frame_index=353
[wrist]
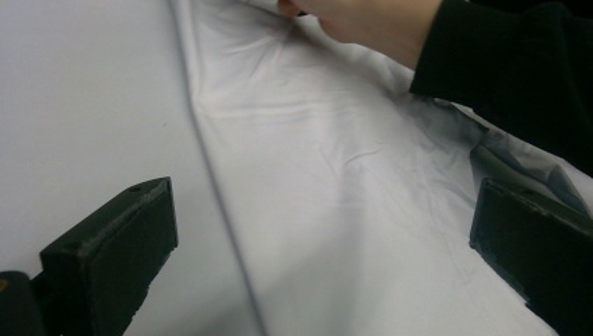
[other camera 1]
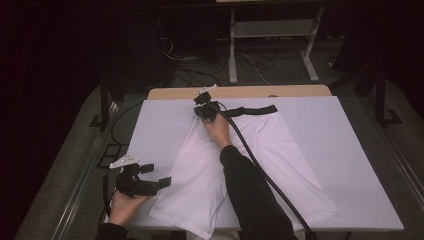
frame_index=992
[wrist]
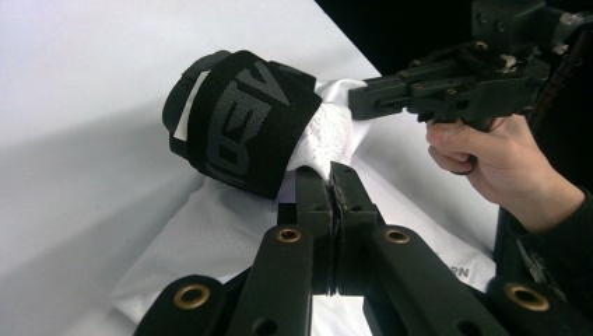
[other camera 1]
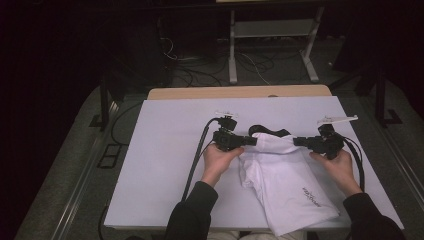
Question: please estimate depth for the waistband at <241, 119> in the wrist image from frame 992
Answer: 3.8 inches

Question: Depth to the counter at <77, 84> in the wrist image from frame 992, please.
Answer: 6.8 inches

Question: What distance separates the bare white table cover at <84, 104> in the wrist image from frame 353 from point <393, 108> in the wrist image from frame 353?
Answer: 9.1 inches

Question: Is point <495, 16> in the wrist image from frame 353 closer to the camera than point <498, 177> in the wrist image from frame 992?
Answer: Yes

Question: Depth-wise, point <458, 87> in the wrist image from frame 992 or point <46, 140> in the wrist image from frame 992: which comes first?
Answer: Point <46, 140> in the wrist image from frame 992

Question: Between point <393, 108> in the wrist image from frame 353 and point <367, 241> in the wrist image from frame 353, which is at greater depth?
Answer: Point <393, 108> in the wrist image from frame 353

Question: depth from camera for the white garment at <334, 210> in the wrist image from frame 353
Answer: 7.3 inches

